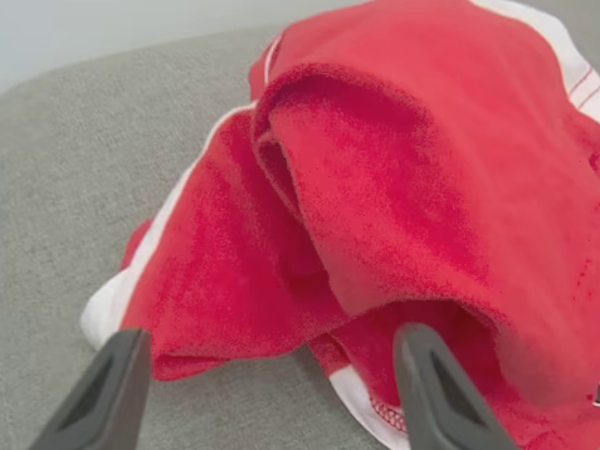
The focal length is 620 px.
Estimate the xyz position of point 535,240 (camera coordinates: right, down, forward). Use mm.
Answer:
(56, 4, 149)

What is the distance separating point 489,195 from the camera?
146mm

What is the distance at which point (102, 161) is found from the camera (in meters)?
0.264

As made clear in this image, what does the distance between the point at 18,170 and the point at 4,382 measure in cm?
10.1

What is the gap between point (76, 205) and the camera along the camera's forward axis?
9.74 inches

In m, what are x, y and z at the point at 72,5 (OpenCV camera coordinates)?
(-0.179, -0.170, 0.510)

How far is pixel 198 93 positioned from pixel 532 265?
0.635ft

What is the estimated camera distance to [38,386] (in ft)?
0.646

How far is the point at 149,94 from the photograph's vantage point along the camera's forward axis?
0.296 metres

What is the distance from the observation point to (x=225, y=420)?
184 millimetres

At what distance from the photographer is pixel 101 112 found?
0.287 metres

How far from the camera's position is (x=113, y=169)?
26.1 centimetres

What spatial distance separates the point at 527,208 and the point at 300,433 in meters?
0.092

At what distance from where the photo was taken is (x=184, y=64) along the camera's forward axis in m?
0.313

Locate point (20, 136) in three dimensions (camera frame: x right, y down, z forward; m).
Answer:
(-0.124, -0.039, 0.279)

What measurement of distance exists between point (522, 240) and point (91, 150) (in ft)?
0.628

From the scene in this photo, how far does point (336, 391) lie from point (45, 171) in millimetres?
157
